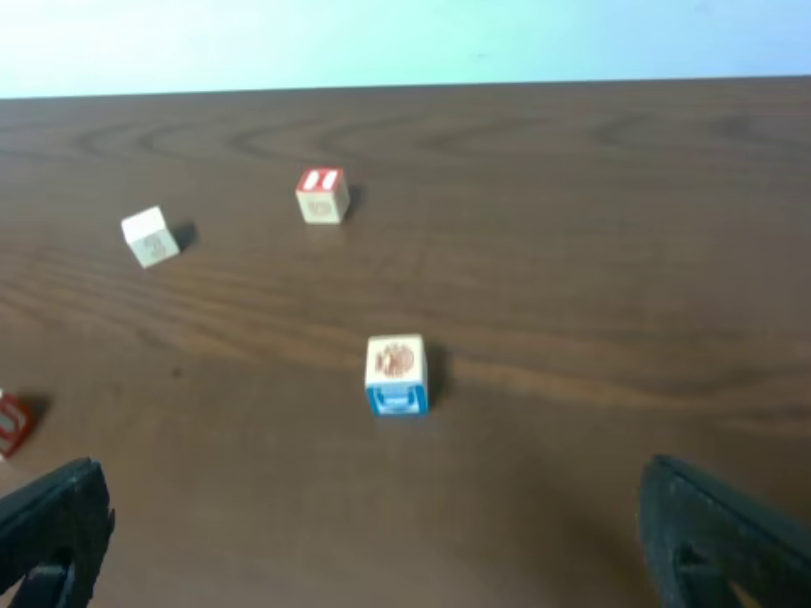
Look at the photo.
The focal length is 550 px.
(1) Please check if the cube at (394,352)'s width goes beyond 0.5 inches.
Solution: Yep.
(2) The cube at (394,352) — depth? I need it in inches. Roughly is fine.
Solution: 11 inches.
